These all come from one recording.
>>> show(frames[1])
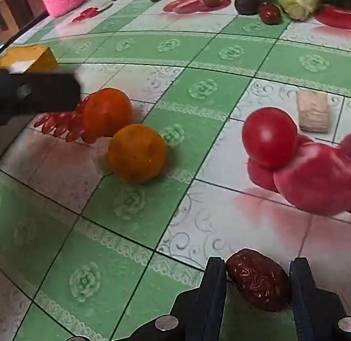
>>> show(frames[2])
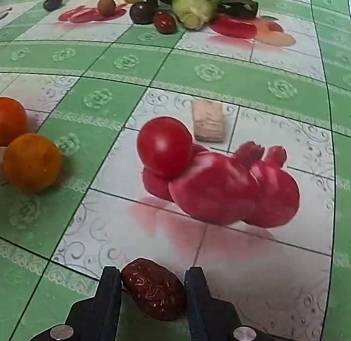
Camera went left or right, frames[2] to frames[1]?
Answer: left
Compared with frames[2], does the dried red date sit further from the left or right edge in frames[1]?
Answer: left
